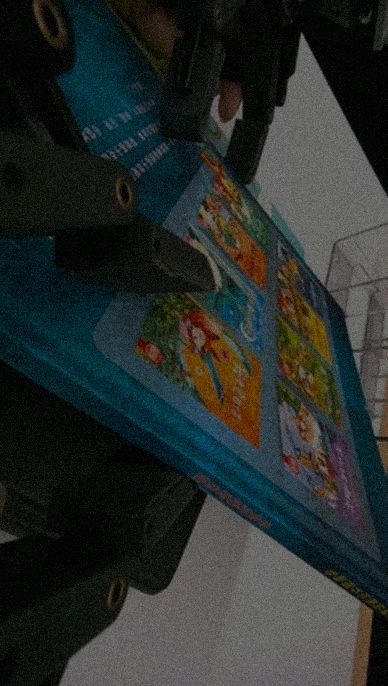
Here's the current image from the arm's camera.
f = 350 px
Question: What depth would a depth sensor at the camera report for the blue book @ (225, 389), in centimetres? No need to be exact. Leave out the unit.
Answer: 10

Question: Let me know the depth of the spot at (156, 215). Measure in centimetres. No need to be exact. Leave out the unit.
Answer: 13

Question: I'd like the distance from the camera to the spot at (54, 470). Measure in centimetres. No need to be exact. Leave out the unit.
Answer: 14

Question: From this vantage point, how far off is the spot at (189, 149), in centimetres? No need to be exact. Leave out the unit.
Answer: 20

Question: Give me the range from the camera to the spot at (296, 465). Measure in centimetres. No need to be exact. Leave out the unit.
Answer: 12

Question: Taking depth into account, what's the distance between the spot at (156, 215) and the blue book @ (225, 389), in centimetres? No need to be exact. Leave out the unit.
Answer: 7

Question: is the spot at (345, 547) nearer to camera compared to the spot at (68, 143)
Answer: No

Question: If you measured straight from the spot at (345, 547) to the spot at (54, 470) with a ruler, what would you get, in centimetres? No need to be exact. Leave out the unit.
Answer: 11

